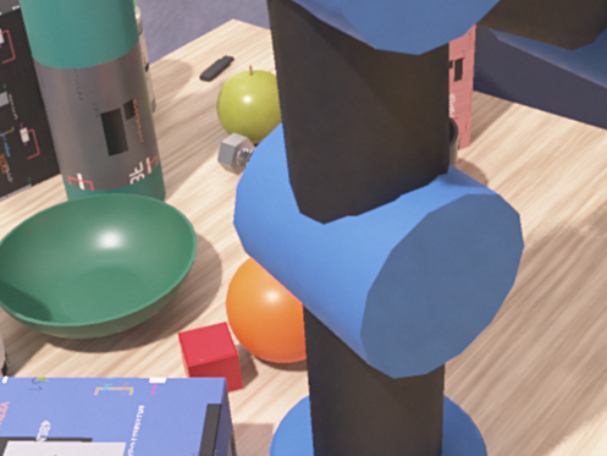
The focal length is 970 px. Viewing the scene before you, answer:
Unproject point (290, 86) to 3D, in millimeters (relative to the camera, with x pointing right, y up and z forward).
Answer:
(-6, 60, 410)

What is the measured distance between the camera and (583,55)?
0.51 m

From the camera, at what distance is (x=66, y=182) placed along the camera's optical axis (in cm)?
82.7

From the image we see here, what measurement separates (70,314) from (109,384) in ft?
0.57

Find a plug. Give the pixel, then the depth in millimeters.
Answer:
[216, 69], 1048 millimeters

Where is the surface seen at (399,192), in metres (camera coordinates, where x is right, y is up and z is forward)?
(0.042, 0.015, 0.426)

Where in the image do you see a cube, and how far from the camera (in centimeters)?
[210, 355], 65.2 centimeters

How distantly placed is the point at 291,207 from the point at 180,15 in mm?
1917

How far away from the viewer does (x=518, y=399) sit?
655 mm

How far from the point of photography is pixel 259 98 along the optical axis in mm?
889

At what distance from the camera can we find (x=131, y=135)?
79.5cm

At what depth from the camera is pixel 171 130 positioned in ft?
3.16

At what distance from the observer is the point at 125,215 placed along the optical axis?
798 millimetres

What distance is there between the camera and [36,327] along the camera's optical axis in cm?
68.0
